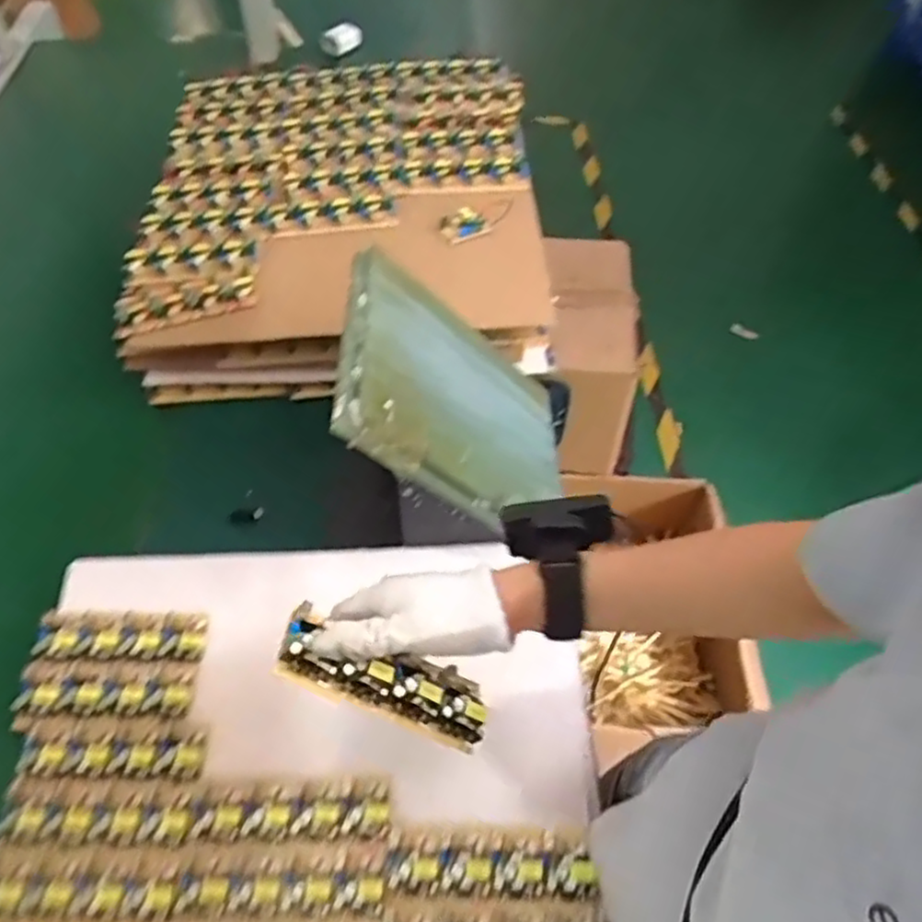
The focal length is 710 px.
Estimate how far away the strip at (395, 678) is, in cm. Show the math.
Endpoints: (284, 635), (485, 723)
True span ≈ 13.2 cm
Span in pixels = √((485 - 284)² + (723 - 635)²) = 219 px
Distance = focal length × true span / span in pixels = 710 × 13.2 / 219 = 42.8 cm
